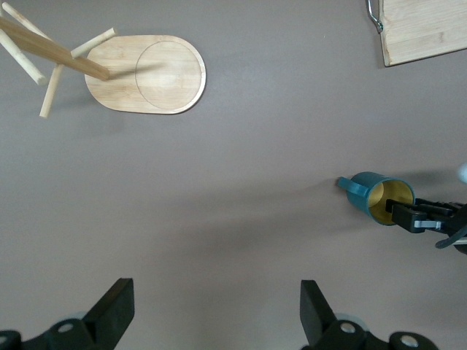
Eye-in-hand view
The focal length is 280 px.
alignment offset from the gripper's centerline to the cup = right 22.9 centimetres, then up 1.7 centimetres
tool tip to the pale board near x=157, y=71 along axis = 36.3 centimetres
in-hand camera vertical offset from the gripper axis to the pale board near x=157, y=71 = up 22.4 centimetres
TCP to the cup along tool axis = 30.2 centimetres
sideways alignment to the pale board near x=157, y=71 = left 13.0 centimetres
